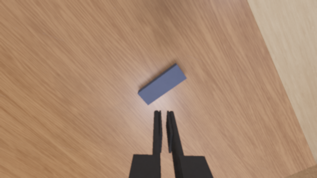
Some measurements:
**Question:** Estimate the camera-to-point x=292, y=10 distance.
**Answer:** 1.033 metres

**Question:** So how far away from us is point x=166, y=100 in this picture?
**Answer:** 0.245 metres

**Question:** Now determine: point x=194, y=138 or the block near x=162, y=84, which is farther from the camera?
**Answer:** Point x=194, y=138

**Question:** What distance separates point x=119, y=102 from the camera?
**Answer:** 0.246 metres

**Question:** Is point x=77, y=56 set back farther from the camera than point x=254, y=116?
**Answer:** No

